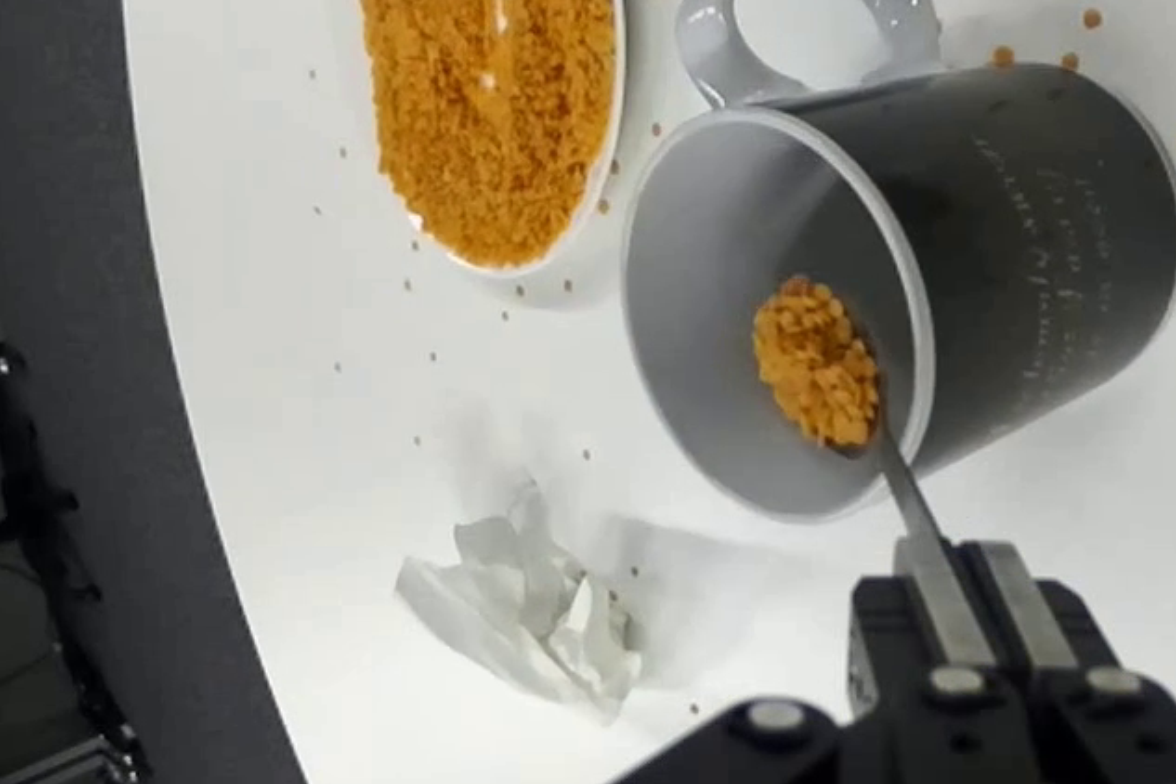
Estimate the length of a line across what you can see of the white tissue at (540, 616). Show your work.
Real size ≈ 5.9 cm
Endpoints: (479, 662), (593, 578)
Size in the image = sqrt((593 - 479)^2 + (662 - 578)^2) = 142 px
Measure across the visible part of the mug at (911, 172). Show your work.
Real size ≈ 11.9 cm
Endpoints: (626, 321), (1090, 80)
Size in the image = sqrt((1090 - 626)^2 + (321 - 80)^2) = 523 px
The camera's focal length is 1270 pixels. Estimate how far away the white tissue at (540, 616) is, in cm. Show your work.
Distance = focal length * real size / size in the image = 1270 * 5.9 / 142 = 52.8 cm
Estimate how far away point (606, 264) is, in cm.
45.8
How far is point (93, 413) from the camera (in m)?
3.595
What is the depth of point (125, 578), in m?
3.879
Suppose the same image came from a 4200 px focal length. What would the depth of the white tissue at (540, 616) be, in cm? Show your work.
Distance = focal length * real size / size in the image = 4200 * 5.9 / 142 = 174.5 cm
